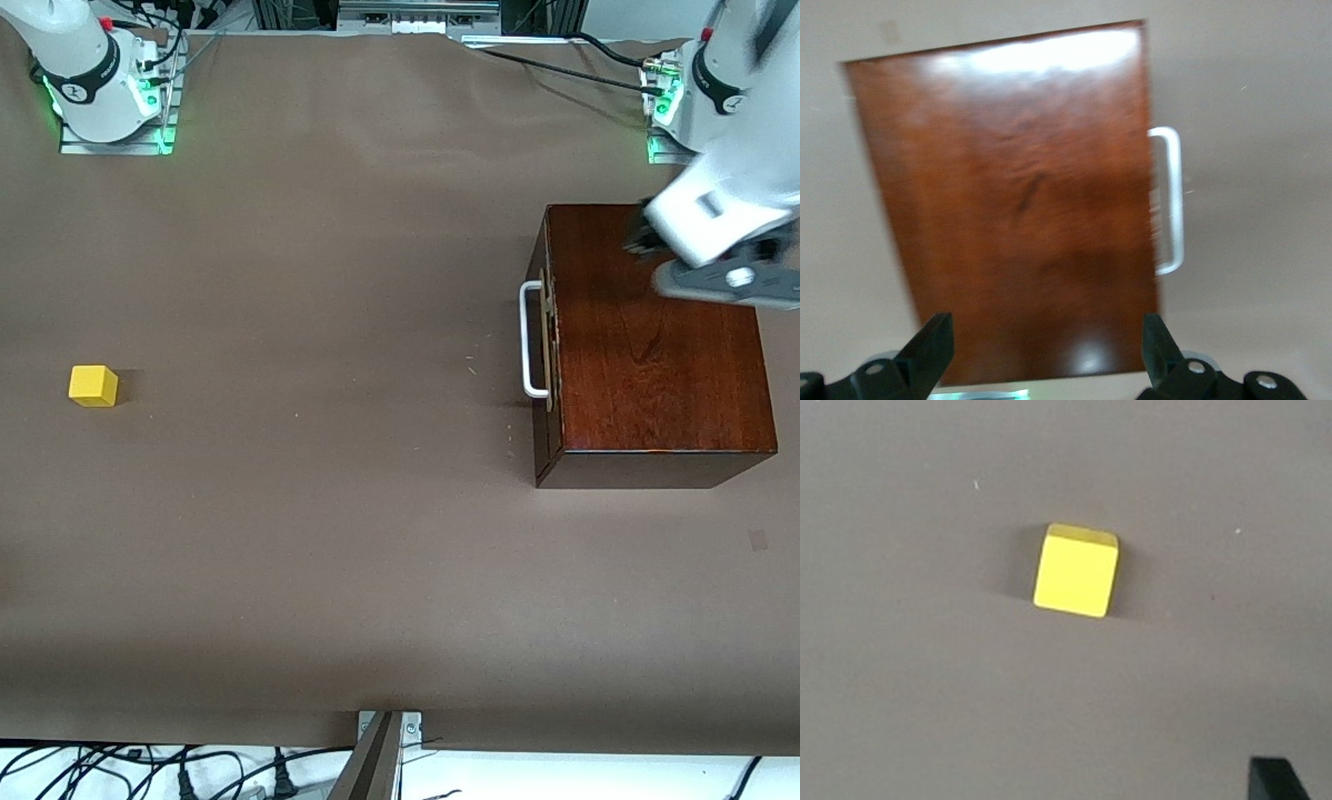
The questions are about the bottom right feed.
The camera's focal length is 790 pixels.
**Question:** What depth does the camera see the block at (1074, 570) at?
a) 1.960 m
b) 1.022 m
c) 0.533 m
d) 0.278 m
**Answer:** c

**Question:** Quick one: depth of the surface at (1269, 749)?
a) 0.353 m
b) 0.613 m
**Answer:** b

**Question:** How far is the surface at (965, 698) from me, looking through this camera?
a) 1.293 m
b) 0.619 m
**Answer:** b

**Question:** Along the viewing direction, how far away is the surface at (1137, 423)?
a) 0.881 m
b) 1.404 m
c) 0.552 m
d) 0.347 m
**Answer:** c

